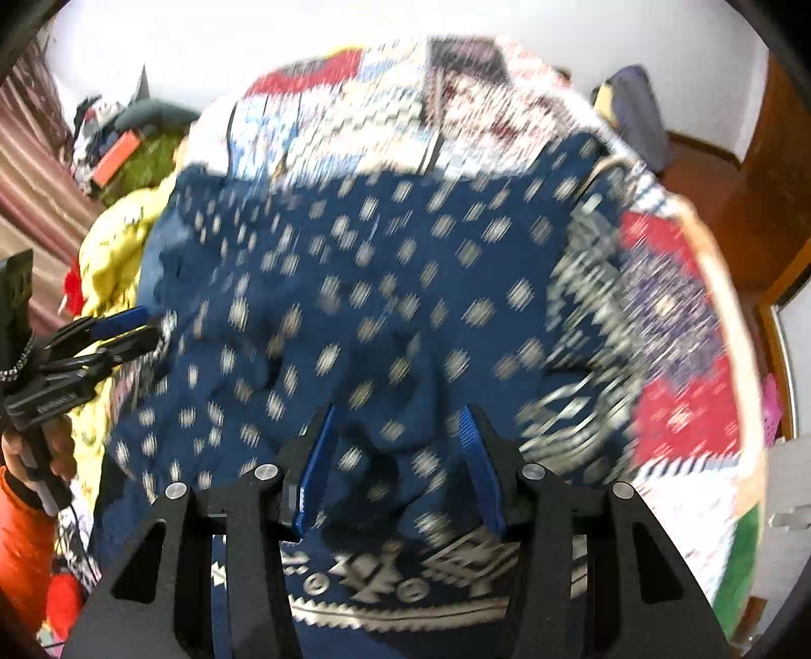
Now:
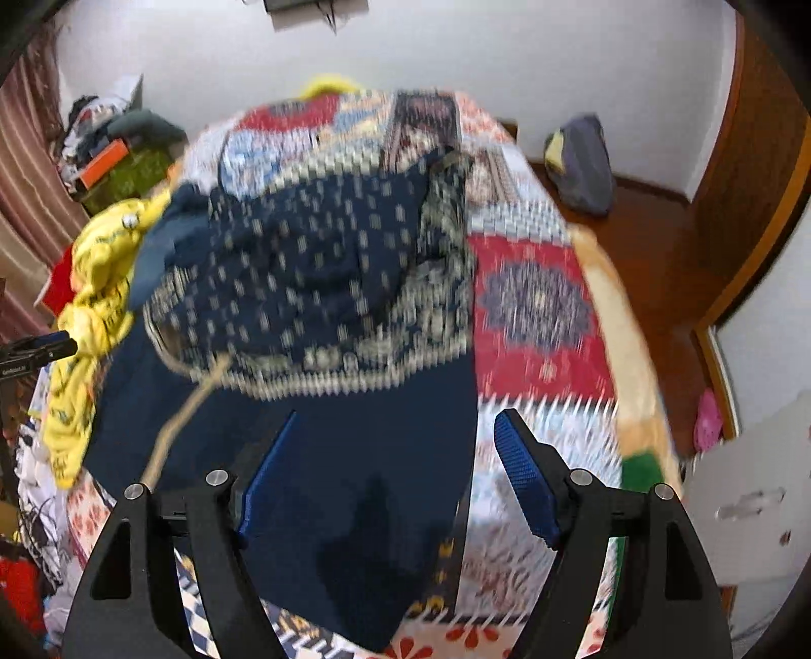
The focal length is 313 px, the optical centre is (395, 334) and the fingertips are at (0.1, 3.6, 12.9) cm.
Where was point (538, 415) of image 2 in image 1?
[663, 485]
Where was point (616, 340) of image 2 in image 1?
[739, 358]
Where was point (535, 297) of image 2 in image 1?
[659, 303]
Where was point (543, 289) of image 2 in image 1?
[668, 293]
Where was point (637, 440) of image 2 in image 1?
[750, 494]
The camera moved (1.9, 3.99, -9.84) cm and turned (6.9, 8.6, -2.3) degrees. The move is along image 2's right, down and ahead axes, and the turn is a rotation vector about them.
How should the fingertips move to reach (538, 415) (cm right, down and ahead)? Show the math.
In image 1: (663, 485)
Lens distortion: too large to triangulate
Estimated depth: about 21.3 cm
Right of the camera: about 10.8 cm
Down from the camera: about 6.1 cm
Offset = (right, down, depth) - fingertips = (10.8, 6.1, 21.3) - (0.1, 3.6, 12.9) = (10.7, 2.5, 8.4) cm
Would closing now pinch that exact spot? no
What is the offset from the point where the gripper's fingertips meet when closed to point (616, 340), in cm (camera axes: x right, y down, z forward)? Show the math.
In image 1: (739, 358)
Lens distortion: too large to triangulate
Estimated depth: about 26.1 cm
Right of the camera: about 22.4 cm
Down from the camera: about 0.6 cm
Offset = (right, down, depth) - fingertips = (22.4, 0.6, 26.1) - (0.1, 3.6, 12.9) = (22.3, -3.0, 13.2) cm
Would closing now pinch that exact spot? no
